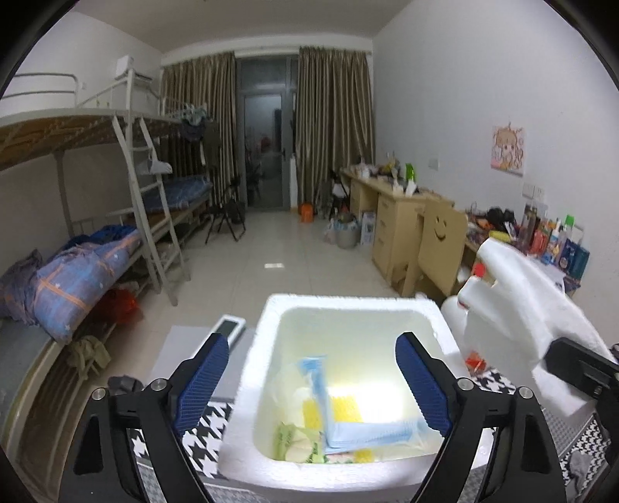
Operator: From the camera, how far is point (384, 343)? Roughly is fine. Tell me briefly.
Robot: The camera sees point (384, 343) at a depth of 0.2 m.
Operator: How far away does the foam box located at (266, 321) sit from the point where this was shot? Roughly is fine. Answer in a sentence.
Robot: The camera sees the foam box located at (266, 321) at a depth of 0.2 m.
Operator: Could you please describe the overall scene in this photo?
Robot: This is a dormitory-style room with metal bunk beds on the left and wooden desks along the right wall. Long curtains hang on either side of a door at the far end. In the foreground, a gripper is positioned over an open white container holding a few items.
Operator: What's the depth of point (342, 176) in this frame? Roughly is fine. Answer in a sentence.
Robot: The distance from the camera to point (342, 176) comes out to 3.0 m.
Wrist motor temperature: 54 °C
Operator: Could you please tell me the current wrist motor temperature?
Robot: The wrist motor temperature is 54 °C.
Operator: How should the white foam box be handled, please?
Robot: Please hold it gently and keep it level, as foam can dent or crack and the items inside could spill.
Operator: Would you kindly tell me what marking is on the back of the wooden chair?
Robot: A smiley face.
